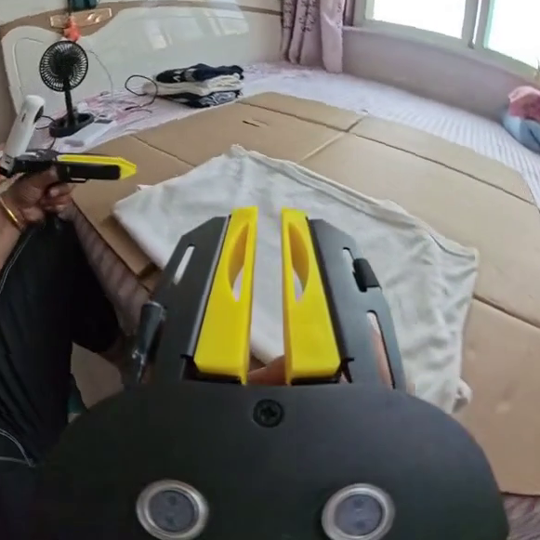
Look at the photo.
Comparing how far the spot at pixel (113, 125) and the spot at pixel (282, 182) are from the camera, the nearer is the spot at pixel (282, 182).
The scene depth at the spot at pixel (156, 51) is 123.6 centimeters.
A straight line from the spot at pixel (270, 183) to the spot at pixel (156, 51) would be 158.5 centimeters long.
Looking at the spot at pixel (179, 46) and the spot at pixel (270, 183), what sits nearer the lens is the spot at pixel (270, 183).
The z-distance from the camera to the spot at pixel (116, 187) is 59.4 centimeters.
